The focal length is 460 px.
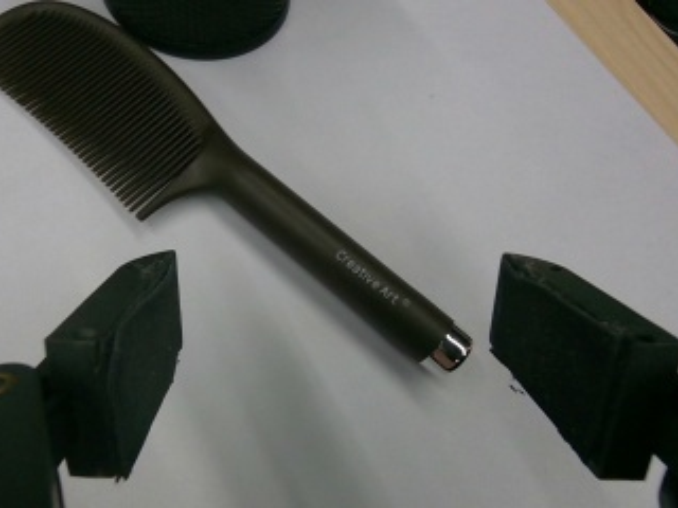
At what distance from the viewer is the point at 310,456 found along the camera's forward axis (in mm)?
146

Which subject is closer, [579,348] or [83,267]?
[579,348]

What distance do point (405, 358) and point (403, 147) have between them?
0.089 m

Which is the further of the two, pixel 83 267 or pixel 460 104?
pixel 460 104

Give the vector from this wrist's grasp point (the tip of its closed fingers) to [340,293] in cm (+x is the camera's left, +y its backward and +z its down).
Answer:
(-0.1, -4.2, 0.7)

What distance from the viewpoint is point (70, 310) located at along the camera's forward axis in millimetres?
143

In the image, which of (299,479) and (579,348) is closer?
(579,348)

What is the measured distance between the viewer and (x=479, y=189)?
0.201 metres

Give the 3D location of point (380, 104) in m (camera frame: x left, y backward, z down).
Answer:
(-0.018, -0.205, -0.066)

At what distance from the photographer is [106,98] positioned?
0.548 feet

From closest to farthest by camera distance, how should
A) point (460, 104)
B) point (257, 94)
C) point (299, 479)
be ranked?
point (299, 479) < point (257, 94) < point (460, 104)

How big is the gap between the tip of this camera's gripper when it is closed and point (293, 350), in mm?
53

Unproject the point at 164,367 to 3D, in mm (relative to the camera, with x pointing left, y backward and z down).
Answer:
(32, -81, 21)

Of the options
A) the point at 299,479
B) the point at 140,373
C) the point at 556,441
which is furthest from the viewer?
the point at 556,441

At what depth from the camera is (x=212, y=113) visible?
0.599 feet

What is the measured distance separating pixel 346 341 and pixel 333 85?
4.41 inches

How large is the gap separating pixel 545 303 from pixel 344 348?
87 mm

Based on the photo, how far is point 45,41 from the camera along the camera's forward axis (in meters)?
0.171

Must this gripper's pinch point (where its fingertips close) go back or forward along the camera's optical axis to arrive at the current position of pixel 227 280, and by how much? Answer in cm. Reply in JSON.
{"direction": "forward", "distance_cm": 4.7}

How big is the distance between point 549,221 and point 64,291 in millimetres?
191

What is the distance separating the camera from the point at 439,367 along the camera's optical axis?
155 millimetres

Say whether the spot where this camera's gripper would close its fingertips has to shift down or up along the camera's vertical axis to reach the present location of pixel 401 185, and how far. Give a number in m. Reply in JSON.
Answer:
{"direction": "up", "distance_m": 0.035}

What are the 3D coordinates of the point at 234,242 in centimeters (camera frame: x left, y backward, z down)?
(3.8, -16.5, -0.4)

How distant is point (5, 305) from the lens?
138mm

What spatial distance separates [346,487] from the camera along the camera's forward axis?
14.6 cm

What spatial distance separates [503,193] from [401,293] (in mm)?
81

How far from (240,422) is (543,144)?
0.178m
